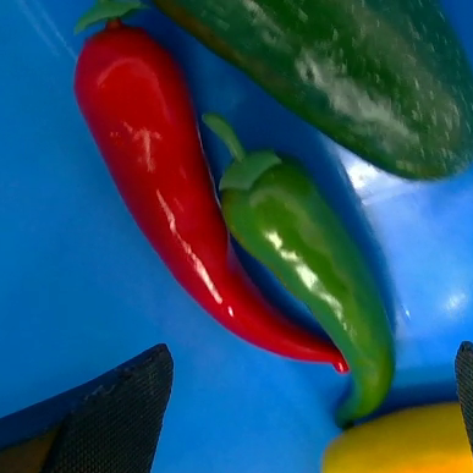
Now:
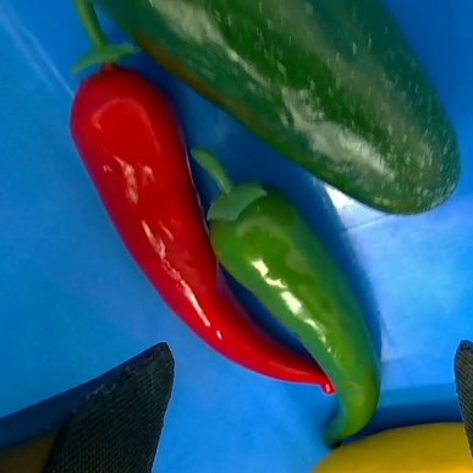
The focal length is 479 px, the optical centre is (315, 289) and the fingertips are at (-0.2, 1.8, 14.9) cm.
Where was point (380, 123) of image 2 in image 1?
[406, 77]
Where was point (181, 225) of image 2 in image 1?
[191, 196]
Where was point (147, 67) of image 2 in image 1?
[155, 24]
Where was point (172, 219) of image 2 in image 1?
[182, 189]
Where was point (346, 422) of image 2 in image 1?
[360, 402]
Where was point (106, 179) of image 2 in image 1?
[113, 144]
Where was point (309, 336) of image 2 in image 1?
[324, 313]
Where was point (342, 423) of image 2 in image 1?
[356, 403]
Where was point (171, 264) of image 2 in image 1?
[182, 237]
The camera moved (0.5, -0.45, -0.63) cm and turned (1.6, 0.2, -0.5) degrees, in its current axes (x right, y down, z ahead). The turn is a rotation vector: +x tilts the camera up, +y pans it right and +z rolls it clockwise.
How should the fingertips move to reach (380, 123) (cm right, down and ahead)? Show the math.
Match in image 1: (406, 77)
Lens distortion: small
Without the rotation = (406, 77) rotated by (-1.6, -0.2, 0.5) degrees = (405, 94)
Disparity in y = 94 - 123 = -29 px
Pixels from centre = 94 - 289 = -195 px
Depth = (focal length * move down - pixels from centre * move ahead) / disparity = (479 * (-0.45) - (-195) * (-0.63)) / (-29) = (-215.55 - 122.85) / (-29) = -338.4 / (-29) = 11.7 cm
Right of the camera = (x - centre x) * depth / focal length = (380 - 315) * 11.7 / 479 = 1.6 cm
Down from the camera = (y - centre y) * depth / focal length = (123 - 289) * 11.7 / 479 = -4.1 cm
Offset = (right, down, depth) - fingertips = (1.6, -4.1, 11.7) - (-0.2, 1.8, 14.9) = (1.8, -5.9, -3.2) cm
If I closed now, would that point be between the fingertips? no
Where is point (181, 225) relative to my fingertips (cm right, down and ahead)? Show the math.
Match in image 1: (191, 196)
Lens distortion: small
Without the rotation = (191, 196) rotated by (-1.6, -0.2, 0.5) degrees = (191, 209)
Disparity in y = 209 - 225 = -16 px
Pixels from centre = 209 - 289 = -80 px
Depth = (focal length * move down - pixels from centre * move ahead) / disparity = (479 * (-0.45) - (-80) * (-0.63)) / (-16) = (-215.55 - 50.4) / (-16) = -265.95 / (-16) = 16.6 cm
Right of the camera = (x - centre x) * depth / focal length = (181 - 315) * 16.6 / 479 = -4.6 cm
Down from the camera = (y - centre y) * depth / focal length = (225 - 289) * 16.6 / 479 = -2.2 cm
Offset = (right, down, depth) - fingertips = (-4.6, -2.2, 16.6) - (-0.2, 1.8, 14.9) = (-4.4, -4.0, 1.7) cm
If I closed now, would that point be between the fingertips? no
